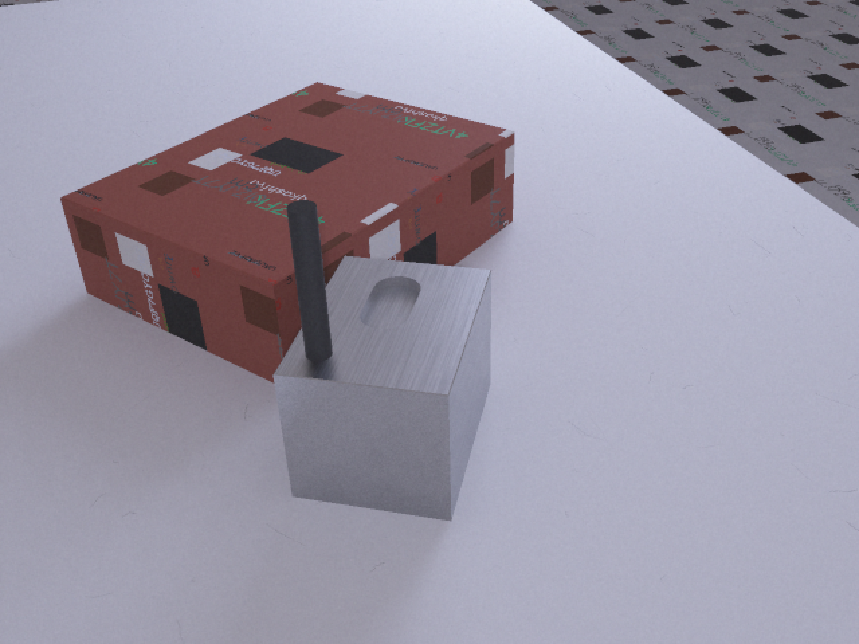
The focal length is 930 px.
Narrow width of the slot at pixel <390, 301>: 2.2 centimetres
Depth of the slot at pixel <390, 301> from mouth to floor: 0.6 centimetres
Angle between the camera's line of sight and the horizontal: 35 degrees
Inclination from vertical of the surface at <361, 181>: 90 degrees
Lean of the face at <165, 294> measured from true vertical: 0 degrees
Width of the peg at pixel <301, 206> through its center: 1.1 centimetres
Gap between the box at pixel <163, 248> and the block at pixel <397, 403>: 1.6 centimetres
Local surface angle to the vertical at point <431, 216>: 0 degrees
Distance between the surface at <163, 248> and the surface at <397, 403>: 18.5 centimetres
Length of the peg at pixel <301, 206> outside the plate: 6.9 centimetres
